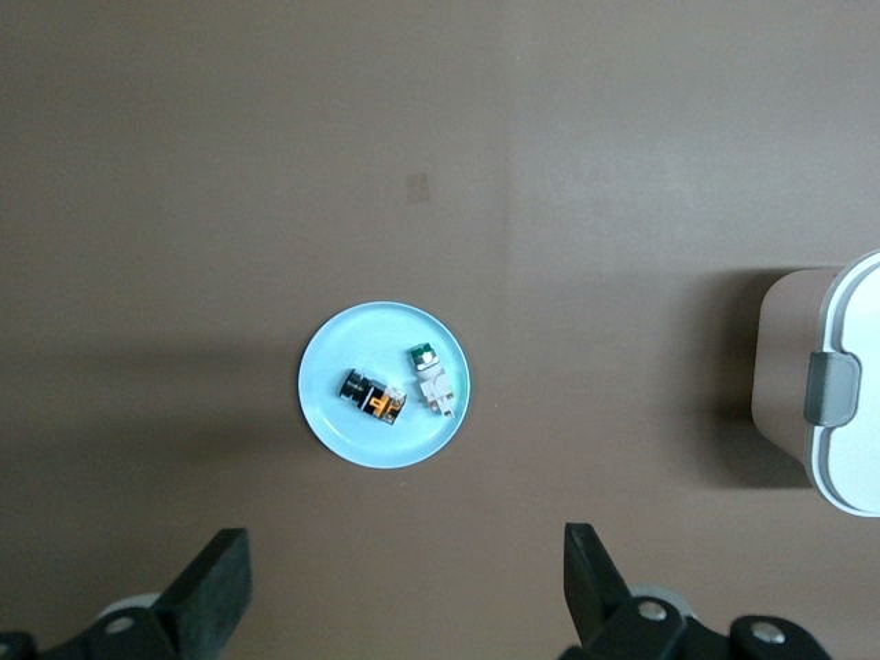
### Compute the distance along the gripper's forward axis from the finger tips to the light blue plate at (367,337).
42.2 cm

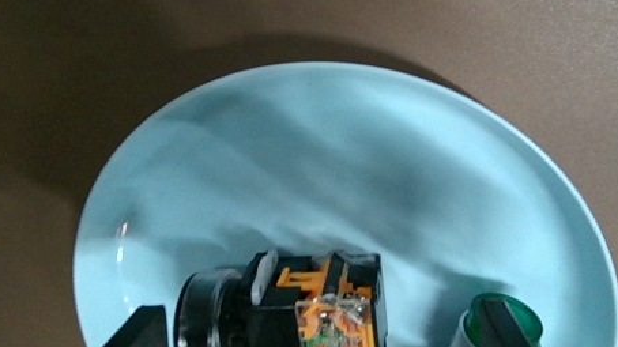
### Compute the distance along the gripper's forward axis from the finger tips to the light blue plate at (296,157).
1.5 cm

